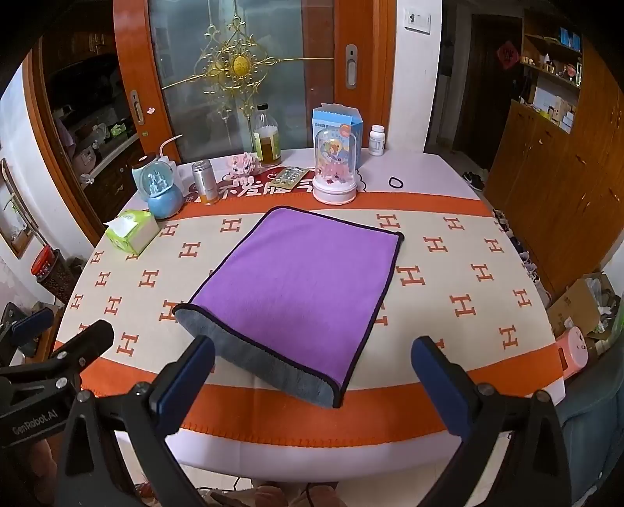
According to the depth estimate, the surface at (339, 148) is 0.496 metres from the camera.
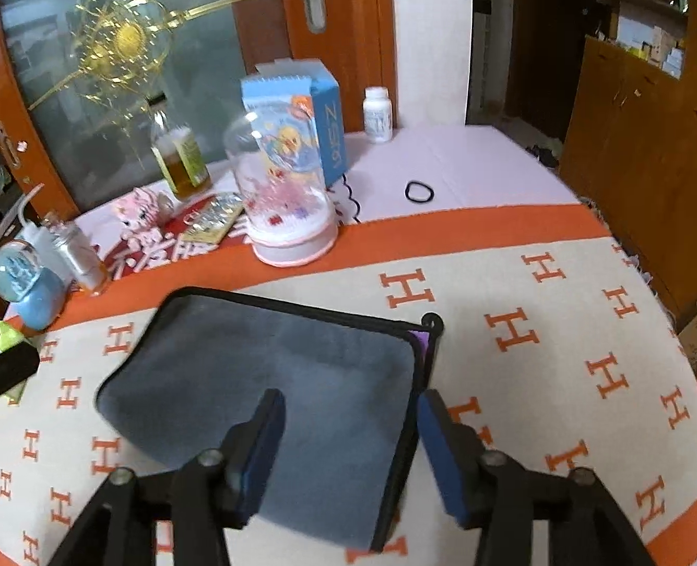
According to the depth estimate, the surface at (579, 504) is 0.050 metres from the camera.
